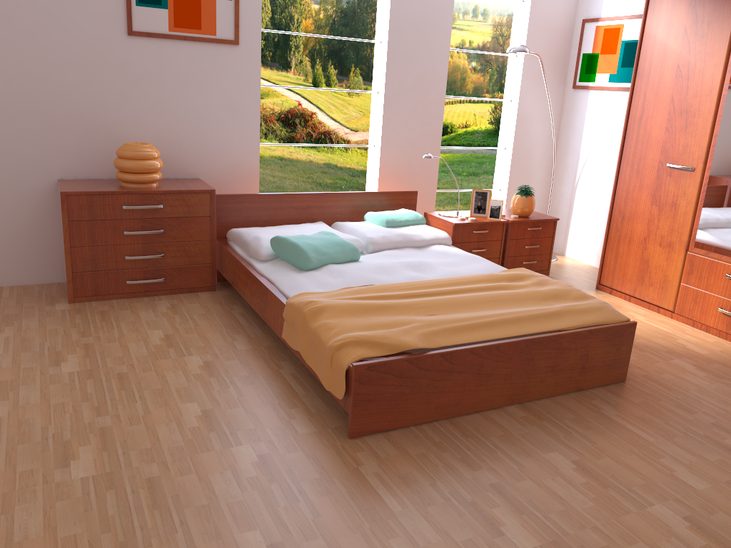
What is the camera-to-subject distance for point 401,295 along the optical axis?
9.46ft

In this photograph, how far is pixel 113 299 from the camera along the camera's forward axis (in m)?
3.58

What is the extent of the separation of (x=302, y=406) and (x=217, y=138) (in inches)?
83.5

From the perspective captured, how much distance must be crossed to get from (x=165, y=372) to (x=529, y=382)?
1.56 m

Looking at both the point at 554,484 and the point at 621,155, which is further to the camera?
the point at 621,155

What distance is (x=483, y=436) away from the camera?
2400 mm

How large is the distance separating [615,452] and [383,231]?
6.44 feet

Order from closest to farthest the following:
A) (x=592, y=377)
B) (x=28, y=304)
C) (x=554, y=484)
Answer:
1. (x=554, y=484)
2. (x=592, y=377)
3. (x=28, y=304)

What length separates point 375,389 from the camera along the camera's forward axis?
2.31m

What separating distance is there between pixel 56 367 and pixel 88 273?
0.88 m

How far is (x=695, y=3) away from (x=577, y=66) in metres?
1.40

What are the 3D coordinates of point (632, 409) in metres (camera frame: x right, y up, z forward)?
(1.13, -0.57, 2.69)

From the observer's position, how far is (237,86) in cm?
396

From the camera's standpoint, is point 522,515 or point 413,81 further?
point 413,81

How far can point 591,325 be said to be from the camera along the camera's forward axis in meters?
2.78

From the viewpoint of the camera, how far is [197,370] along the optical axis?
278 centimetres

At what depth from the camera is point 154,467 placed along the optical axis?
81.9 inches

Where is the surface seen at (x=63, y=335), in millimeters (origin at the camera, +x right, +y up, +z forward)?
(-1458, -298, 3059)

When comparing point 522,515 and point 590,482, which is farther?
point 590,482

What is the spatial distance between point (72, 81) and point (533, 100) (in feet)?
10.9

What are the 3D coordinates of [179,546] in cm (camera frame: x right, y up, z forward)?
(-51, -75, 174)

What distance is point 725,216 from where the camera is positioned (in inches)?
138

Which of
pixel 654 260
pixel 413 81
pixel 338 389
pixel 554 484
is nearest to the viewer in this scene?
pixel 554 484
